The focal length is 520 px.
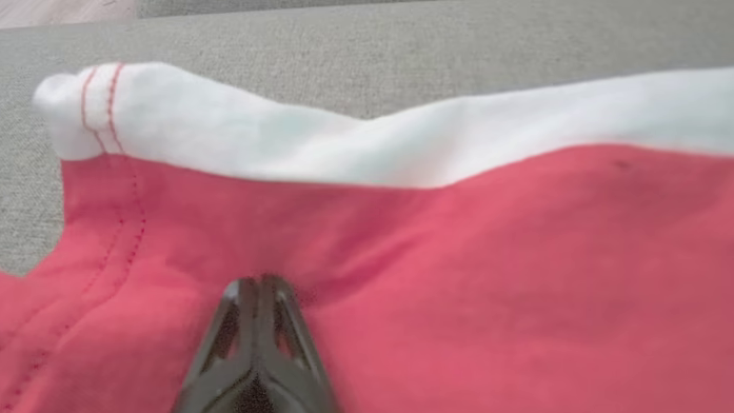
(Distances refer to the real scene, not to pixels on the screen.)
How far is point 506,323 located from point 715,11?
0.212 meters

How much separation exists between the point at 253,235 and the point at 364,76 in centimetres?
10.9

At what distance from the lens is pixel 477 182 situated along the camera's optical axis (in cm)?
10.4

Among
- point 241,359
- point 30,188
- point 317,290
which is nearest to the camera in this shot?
point 241,359

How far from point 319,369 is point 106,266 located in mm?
51

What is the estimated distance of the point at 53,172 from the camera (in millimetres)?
150

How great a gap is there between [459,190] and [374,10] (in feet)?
0.540

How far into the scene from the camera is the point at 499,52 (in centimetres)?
20.8

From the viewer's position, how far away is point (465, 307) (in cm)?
9.3

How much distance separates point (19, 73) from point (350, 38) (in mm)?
145

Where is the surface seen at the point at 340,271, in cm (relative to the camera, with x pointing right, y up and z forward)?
(-0.5, -1.2, 10.0)

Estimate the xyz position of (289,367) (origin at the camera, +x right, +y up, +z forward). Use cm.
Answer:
(-1.1, -2.4, 7.5)

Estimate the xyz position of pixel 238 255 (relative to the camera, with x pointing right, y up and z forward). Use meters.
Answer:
(-0.025, -0.010, 0.100)

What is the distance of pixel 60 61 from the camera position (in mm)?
216

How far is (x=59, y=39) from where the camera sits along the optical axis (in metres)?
0.239

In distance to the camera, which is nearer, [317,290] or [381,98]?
[317,290]

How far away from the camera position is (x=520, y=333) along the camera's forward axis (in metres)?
0.091

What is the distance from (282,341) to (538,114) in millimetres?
69

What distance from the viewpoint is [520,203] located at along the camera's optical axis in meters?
0.101

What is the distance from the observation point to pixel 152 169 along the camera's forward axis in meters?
0.097

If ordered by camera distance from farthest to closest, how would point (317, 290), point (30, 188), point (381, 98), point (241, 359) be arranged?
1. point (381, 98)
2. point (30, 188)
3. point (317, 290)
4. point (241, 359)

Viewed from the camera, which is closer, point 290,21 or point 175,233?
point 175,233

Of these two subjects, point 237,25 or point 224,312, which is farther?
point 237,25
